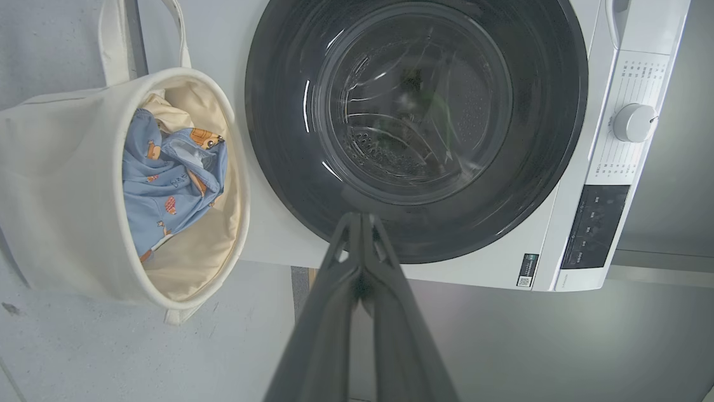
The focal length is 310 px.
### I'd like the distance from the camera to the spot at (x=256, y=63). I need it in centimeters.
44.8 centimeters.

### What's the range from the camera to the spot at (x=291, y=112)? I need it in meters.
Looks like 0.495 meters.

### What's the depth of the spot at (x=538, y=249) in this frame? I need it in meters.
0.530 meters from the camera.

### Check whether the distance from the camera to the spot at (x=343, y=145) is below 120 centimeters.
Yep.

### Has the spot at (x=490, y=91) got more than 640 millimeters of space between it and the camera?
Nope.

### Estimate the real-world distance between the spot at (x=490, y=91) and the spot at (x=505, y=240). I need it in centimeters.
~25.1 centimeters

